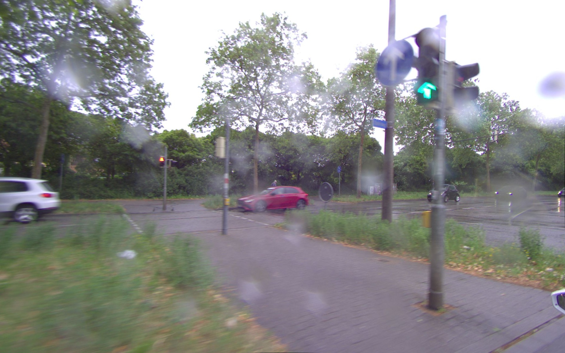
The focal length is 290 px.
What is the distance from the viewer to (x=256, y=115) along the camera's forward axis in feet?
65.8

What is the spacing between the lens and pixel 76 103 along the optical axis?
17.7 meters

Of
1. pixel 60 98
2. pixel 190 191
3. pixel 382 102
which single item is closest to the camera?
pixel 382 102

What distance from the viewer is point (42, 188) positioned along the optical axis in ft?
36.6

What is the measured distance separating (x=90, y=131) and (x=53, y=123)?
2.64 meters

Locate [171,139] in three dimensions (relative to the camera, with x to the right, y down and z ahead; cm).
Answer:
(-1051, -349, 2695)

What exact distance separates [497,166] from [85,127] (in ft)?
191

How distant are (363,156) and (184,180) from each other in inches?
719

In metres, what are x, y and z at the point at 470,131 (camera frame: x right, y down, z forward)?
(20.84, -5.08, 32.50)

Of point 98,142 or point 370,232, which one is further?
point 98,142

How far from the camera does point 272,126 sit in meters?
22.7

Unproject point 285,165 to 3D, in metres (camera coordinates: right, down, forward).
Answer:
(0.12, -1.32, 30.05)

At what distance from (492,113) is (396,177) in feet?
50.1

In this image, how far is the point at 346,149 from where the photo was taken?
31.1 metres

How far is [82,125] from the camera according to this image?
64.8 ft

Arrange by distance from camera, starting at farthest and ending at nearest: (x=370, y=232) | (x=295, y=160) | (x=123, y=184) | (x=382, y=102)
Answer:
1. (x=295, y=160)
2. (x=123, y=184)
3. (x=370, y=232)
4. (x=382, y=102)

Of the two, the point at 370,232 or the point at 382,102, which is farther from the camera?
the point at 370,232

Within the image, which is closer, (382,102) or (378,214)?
(382,102)

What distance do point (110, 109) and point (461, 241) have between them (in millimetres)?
19692

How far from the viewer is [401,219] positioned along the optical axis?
24.6ft

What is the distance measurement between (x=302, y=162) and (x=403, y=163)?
16.6m

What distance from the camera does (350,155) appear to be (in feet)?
108

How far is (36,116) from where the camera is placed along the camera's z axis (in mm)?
17389
